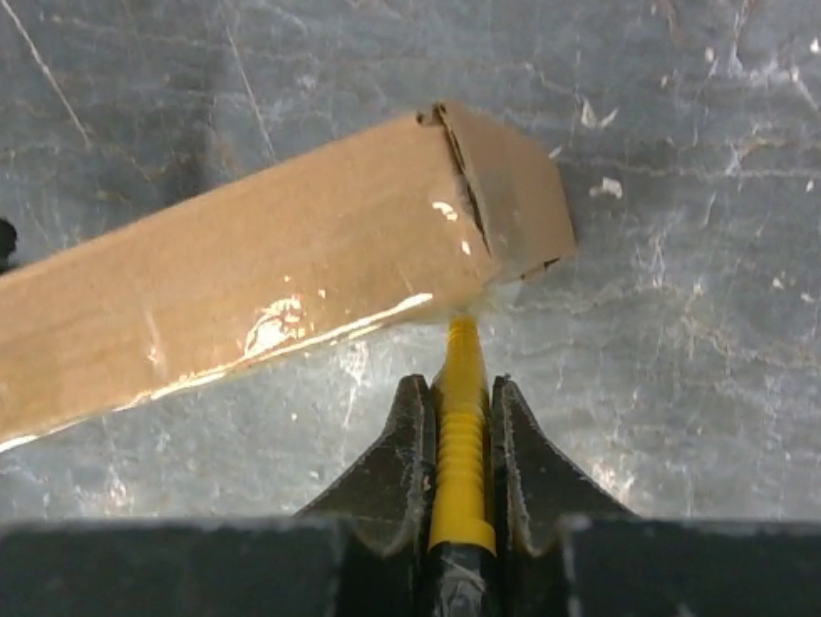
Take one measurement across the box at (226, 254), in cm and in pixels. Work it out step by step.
Physical span ≈ 3.2 cm
Edge pixels: (204, 194), (266, 360)
Span in pixels = sqrt((266 - 204)^2 + (360 - 194)^2) = 177 px
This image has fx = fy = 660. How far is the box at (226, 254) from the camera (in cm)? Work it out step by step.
Depth = focal length * physical span / span in pixels = 660 * 3.2 / 177 = 11.9 cm
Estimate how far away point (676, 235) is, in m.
0.223
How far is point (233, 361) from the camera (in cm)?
11.8
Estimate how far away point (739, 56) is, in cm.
20.8
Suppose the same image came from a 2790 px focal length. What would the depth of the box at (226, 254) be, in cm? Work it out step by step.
Depth = focal length * physical span / span in pixels = 2790 * 3.2 / 177 = 50.4 cm
